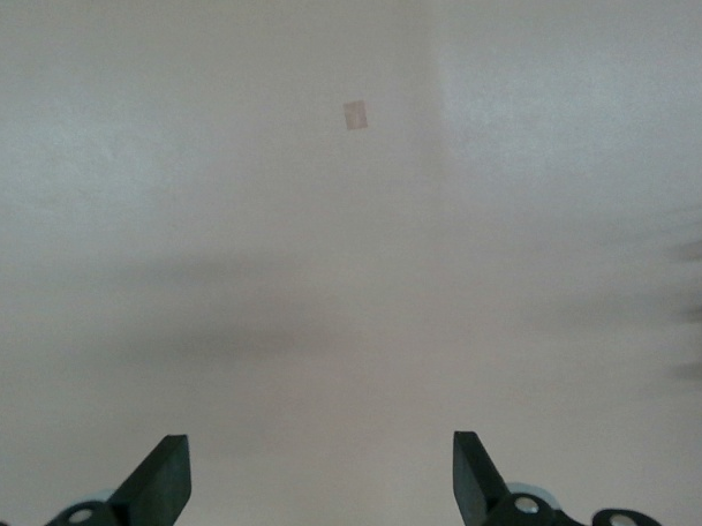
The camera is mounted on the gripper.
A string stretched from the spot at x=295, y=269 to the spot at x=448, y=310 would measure 19.4 cm.
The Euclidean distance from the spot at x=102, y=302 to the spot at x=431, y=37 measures 50.4 cm.
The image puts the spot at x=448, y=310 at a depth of 54.6 cm.
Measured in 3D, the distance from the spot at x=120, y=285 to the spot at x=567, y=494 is 64.1 cm.
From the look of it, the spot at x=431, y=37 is 49.2 cm from the camera.
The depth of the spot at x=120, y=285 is 55.4 cm.
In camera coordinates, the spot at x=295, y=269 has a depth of 54.3 cm.
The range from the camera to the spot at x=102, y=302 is 55.8 cm.
